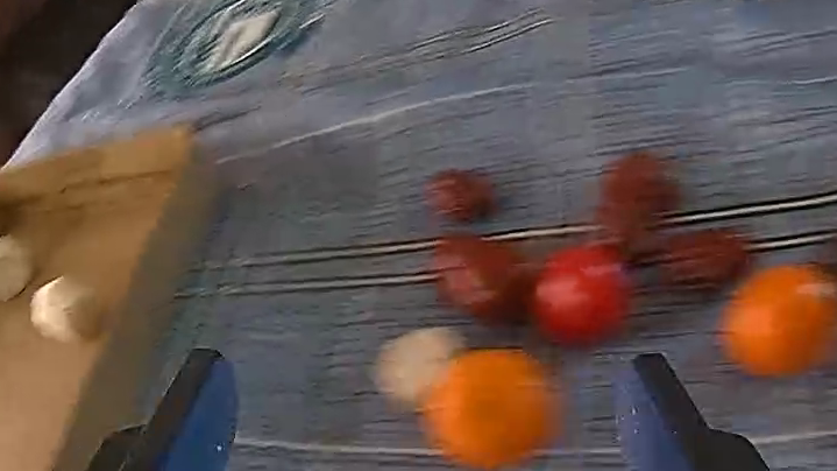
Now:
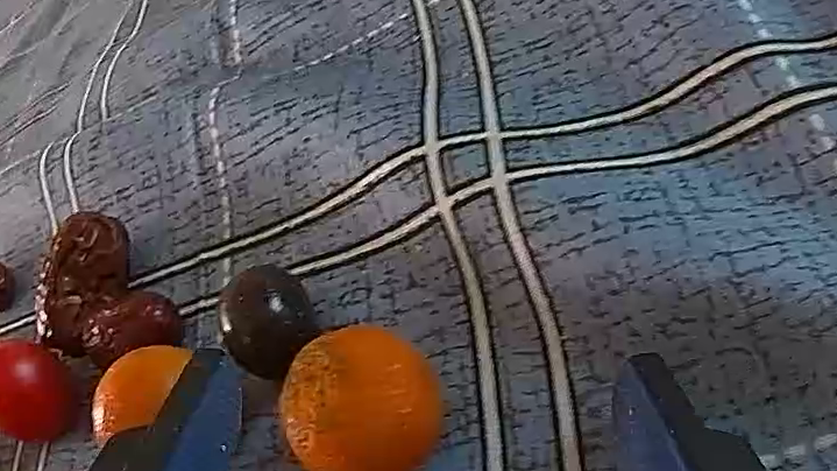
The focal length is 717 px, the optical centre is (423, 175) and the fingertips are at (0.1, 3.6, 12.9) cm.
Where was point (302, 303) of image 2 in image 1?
out of view
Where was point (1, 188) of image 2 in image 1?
[468, 110]
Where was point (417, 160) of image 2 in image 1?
out of view
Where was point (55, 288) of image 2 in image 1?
[620, 215]
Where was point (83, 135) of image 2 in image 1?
[580, 84]
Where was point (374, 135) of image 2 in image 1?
out of view
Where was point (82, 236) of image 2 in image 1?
[650, 173]
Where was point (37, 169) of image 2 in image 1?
[527, 102]
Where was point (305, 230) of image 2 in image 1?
out of view
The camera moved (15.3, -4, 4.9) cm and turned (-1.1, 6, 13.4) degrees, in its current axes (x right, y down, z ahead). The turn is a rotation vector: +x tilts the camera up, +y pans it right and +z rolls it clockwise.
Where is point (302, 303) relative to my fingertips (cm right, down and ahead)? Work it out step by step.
In image 1: out of view, so can't triangulate
Depth ≈ 15.7 cm
Right of the camera = (x − centre x) × depth ÷ focal length = (302 − 423) × 15.7 ÷ 717 = -2.6 cm
Down from the camera = (y − centre y) × depth ÷ focal length = (303 − 175) × 15.7 ÷ 717 = 2.8 cm
Offset = (right, down, depth) − fingertips = (-2.6, 2.8, 15.7) − (0.1, 3.6, 12.9) = (-2.7, -0.8, 2.8) cm
Is that point where the fingertips would close? no
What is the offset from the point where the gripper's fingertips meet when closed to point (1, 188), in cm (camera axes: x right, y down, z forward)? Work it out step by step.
In image 1: (468, 110)
Lens distortion: too large to triangulate
Depth ≈ 25.3 cm
Right of the camera ≈ -17.0 cm
Down from the camera ≈ 0.5 cm
Offset = (right, down, depth) − fingertips = (-17.0, 0.5, 25.3) − (0.1, 3.6, 12.9) = (-17.1, -3.1, 12.4) cm
Is that point where the fingertips would close? no
